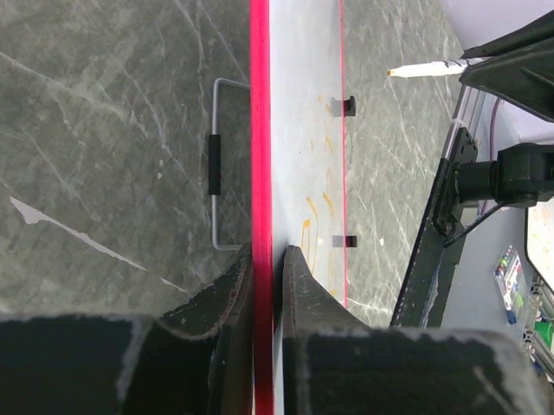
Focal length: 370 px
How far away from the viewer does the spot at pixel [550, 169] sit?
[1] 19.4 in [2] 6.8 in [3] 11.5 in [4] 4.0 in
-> 1
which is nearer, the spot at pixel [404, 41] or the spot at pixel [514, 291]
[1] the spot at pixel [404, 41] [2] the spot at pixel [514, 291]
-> 1
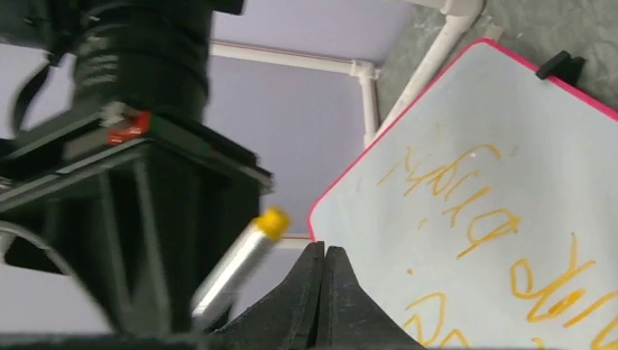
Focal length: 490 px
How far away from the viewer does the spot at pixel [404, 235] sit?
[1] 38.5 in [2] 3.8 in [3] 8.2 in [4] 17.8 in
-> 4
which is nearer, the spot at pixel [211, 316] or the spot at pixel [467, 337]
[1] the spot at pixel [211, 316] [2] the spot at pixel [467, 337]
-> 1
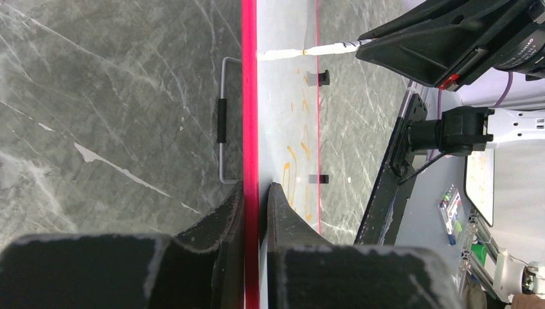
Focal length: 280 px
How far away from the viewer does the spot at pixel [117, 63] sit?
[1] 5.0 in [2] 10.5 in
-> 2
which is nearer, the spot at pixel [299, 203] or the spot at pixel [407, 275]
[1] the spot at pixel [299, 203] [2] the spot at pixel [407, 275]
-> 2
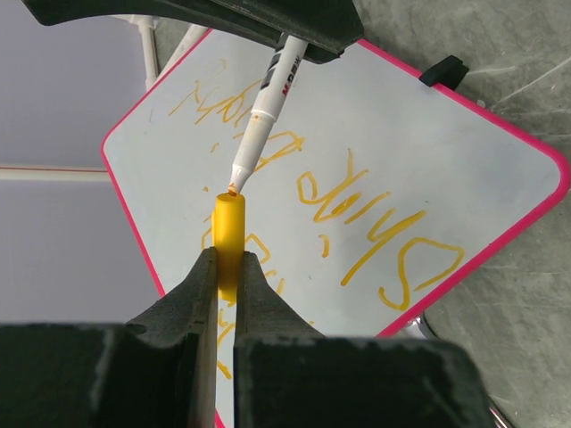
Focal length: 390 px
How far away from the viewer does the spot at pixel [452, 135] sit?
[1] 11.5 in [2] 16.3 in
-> 1
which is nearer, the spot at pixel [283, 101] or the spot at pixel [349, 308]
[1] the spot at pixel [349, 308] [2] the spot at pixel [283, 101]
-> 2
